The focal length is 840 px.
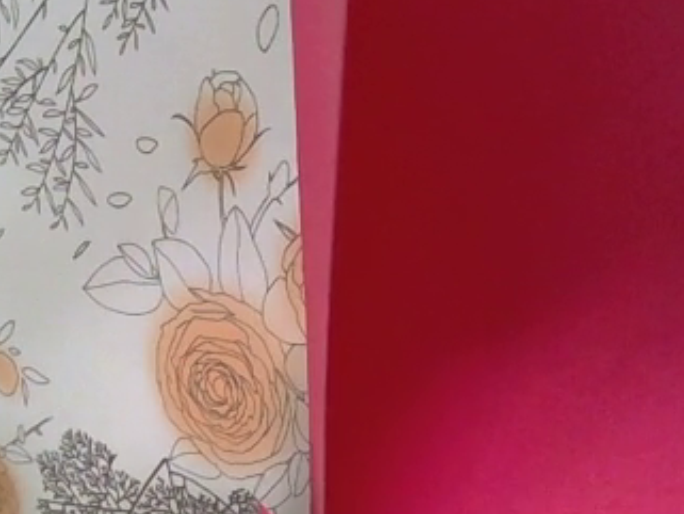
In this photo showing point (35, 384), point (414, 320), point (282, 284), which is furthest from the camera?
point (35, 384)

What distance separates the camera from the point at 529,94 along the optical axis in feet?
0.427

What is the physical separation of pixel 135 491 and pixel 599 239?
0.442ft

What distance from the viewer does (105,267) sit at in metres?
0.195

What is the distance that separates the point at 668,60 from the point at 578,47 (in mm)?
13

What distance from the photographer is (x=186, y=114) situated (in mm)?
174

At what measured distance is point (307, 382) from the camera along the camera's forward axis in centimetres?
16.0

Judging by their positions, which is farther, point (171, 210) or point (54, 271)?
point (54, 271)

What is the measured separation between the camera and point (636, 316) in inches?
5.08

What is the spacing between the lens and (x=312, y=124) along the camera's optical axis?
154 mm

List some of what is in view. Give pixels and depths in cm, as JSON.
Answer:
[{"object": "paper", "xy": [633, 257], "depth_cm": 12.8}]

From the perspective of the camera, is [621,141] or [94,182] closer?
[621,141]

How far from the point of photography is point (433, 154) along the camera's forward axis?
0.137m

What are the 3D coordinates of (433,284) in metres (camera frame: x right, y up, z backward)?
(0.015, -0.005, -0.141)

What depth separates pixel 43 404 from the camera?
218 millimetres

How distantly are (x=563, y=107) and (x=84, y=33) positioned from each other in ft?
0.357

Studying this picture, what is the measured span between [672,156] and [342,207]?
0.053 m

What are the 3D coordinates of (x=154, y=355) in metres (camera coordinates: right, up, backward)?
(-0.044, -0.023, -0.192)
